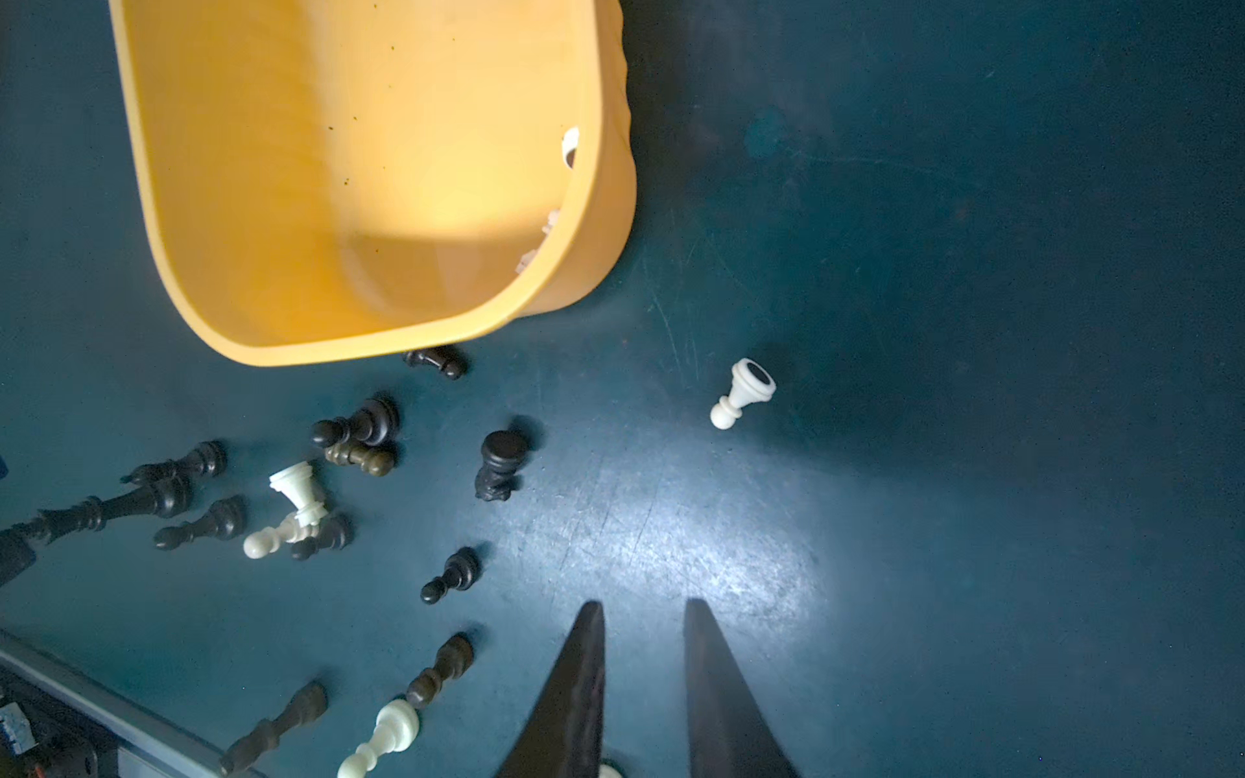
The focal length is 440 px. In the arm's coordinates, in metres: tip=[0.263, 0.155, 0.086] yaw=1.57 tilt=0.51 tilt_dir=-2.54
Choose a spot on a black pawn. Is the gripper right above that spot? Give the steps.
Black pawn: pixel (460, 574)
Spot straight below the gripper: (692, 513)
Gap right in the picture ≈ -0.103 m
Gap up in the picture ≈ -0.035 m
Picture right, in the arm's axes = (cos(yaw), sin(yaw)) = (cos(1.57), sin(1.57)) = (0.001, 1.000)
Picture up, in the arm's axes = (-sin(yaw), cos(yaw)) = (-1.000, 0.001)
Move = gap right * picture right + gap up * picture up = -0.103 * (0.001, 1.000) + (-0.035) * (-1.000, 0.001) = (0.035, -0.103) m
Target = tip + move = (0.263, 0.155) + (0.035, -0.103) = (0.298, 0.052) m
Distance to move = sqrt(0.035^2 + (-0.103)^2) = 0.109 m
Lined up (within 0.02 m)? 0.109 >= 0.02, so no
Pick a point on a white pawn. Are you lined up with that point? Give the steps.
White pawn: pixel (754, 387)
Spot straight below the gripper: (692, 513)
Gap right in the picture ≈ 0.023 m
Gap up in the picture ≈ 0.047 m
Picture right, in the arm's axes = (cos(yaw), sin(yaw)) = (cos(1.57), sin(1.57)) = (0.001, 1.000)
Picture up, in the arm's axes = (-sin(yaw), cos(yaw)) = (-1.000, 0.001)
Move = gap right * picture right + gap up * picture up = 0.023 * (0.001, 1.000) + 0.047 * (-1.000, 0.001) = (-0.047, 0.023) m
Target = tip + move = (0.263, 0.155) + (-0.047, 0.023) = (0.216, 0.178) m
Distance to move = sqrt((-0.047)^2 + 0.023^2) = 0.052 m
Lined up (within 0.02 m)? 0.052 >= 0.02, so no
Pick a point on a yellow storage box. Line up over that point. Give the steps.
Yellow storage box: pixel (356, 179)
Spot straight below the gripper: (692, 513)
Gap right in the picture ≈ -0.151 m
Gap up in the picture ≈ 0.131 m
Picture right, in the arm's axes = (cos(yaw), sin(yaw)) = (cos(1.57), sin(1.57)) = (0.001, 1.000)
Picture up, in the arm's axes = (-sin(yaw), cos(yaw)) = (-1.000, 0.001)
Move = gap right * picture right + gap up * picture up = -0.151 * (0.001, 1.000) + 0.131 * (-1.000, 0.001) = (-0.131, -0.151) m
Target = tip + move = (0.263, 0.155) + (-0.131, -0.151) = (0.132, 0.004) m
Distance to move = sqrt((-0.131)^2 + (-0.151)^2) = 0.200 m
Lined up already (within 0.02 m)? 0.200 >= 0.02, so no
